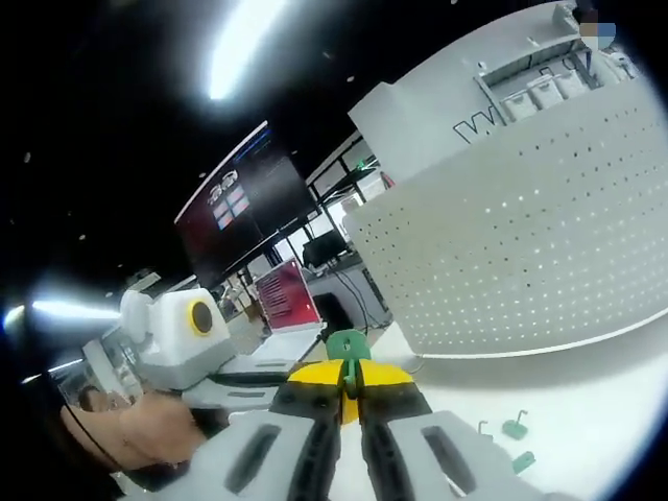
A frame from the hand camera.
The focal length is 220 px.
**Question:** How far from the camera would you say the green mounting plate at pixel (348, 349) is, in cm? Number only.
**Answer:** 12.2

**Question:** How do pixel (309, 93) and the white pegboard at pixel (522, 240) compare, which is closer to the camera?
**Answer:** white pegboard at pixel (522, 240)

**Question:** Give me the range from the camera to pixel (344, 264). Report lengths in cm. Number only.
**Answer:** 281.6

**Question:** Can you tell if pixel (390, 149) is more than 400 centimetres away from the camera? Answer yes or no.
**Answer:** No.

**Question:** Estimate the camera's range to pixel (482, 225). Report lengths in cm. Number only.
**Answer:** 26.8

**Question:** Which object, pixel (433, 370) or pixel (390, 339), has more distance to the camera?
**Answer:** pixel (390, 339)

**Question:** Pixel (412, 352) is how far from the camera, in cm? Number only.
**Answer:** 51.4

